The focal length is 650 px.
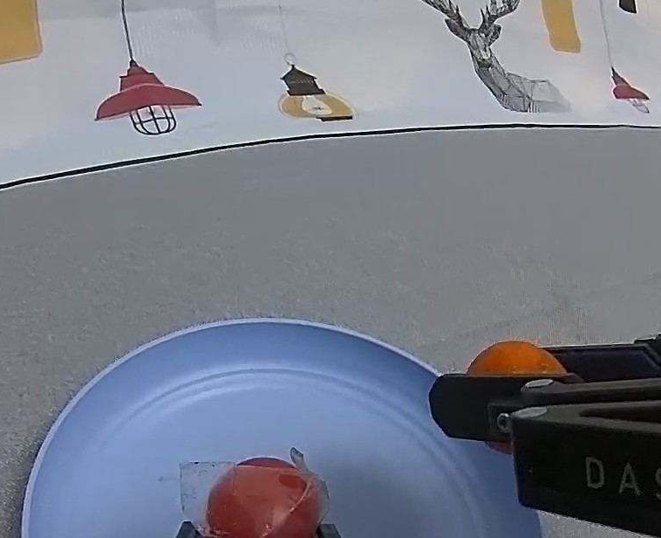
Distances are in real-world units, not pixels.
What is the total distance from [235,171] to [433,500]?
0.27 meters

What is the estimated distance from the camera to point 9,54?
1.424ft

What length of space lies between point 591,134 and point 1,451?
64.1cm

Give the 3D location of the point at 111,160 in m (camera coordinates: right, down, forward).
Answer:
(-0.148, -0.078, 0.425)

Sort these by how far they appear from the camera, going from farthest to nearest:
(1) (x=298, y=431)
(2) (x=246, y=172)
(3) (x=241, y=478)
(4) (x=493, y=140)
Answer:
(4) (x=493, y=140), (2) (x=246, y=172), (1) (x=298, y=431), (3) (x=241, y=478)

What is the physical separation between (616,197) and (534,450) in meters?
0.50

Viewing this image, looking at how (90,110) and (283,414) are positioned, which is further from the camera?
(90,110)

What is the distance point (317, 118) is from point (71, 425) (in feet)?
1.16

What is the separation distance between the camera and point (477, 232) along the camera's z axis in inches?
17.56

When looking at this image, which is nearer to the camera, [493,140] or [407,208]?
[407,208]

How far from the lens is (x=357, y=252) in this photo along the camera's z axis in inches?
15.65

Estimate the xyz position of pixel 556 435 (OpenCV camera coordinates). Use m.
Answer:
(0.043, 0.030, 0.115)

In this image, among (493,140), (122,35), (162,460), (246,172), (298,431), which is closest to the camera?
(162,460)

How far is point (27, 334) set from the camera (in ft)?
0.96

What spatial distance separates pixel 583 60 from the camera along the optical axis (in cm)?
76.4

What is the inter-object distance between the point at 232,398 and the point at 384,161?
0.27 meters

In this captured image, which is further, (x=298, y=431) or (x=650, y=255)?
(x=650, y=255)

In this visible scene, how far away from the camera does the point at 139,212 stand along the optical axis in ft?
1.27

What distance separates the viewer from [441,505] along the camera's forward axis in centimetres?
26.2

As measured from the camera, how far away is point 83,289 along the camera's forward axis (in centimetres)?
32.7

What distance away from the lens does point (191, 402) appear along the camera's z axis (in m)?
0.28

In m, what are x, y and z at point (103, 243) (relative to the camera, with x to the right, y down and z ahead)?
(-0.129, -0.017, 0.358)

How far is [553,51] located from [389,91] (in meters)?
0.28
